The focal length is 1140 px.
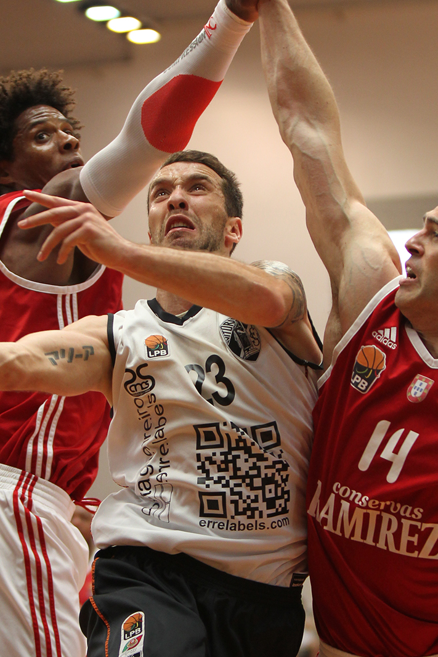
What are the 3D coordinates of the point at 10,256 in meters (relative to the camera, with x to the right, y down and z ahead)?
(-0.62, -0.22, 3.42)

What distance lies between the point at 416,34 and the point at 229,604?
8979 mm

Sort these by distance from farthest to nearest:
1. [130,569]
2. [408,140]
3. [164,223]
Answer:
[408,140]
[164,223]
[130,569]

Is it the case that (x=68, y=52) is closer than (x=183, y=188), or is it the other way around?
(x=183, y=188)

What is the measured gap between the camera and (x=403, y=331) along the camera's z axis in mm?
2899

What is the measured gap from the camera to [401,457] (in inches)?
109

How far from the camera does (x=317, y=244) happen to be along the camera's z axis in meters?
3.15

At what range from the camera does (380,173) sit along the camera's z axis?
35.5ft

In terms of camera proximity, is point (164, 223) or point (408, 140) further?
point (408, 140)

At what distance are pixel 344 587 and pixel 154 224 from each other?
1156 mm

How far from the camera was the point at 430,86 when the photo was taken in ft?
35.2

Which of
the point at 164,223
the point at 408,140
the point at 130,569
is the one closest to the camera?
the point at 130,569

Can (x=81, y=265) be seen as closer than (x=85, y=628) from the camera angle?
No

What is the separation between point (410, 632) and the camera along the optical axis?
2801mm

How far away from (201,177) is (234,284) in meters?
0.71

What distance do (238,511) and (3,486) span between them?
30.5 inches

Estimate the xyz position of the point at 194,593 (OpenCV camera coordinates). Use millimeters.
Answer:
(-60, 641, 2751)

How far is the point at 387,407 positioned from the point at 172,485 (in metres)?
0.57

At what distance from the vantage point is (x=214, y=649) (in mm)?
2695

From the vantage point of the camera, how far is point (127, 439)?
9.69 ft

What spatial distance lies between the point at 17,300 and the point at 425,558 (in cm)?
141

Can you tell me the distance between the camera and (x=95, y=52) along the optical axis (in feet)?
39.7

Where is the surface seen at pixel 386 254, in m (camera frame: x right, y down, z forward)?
(0.45, -0.20, 3.05)
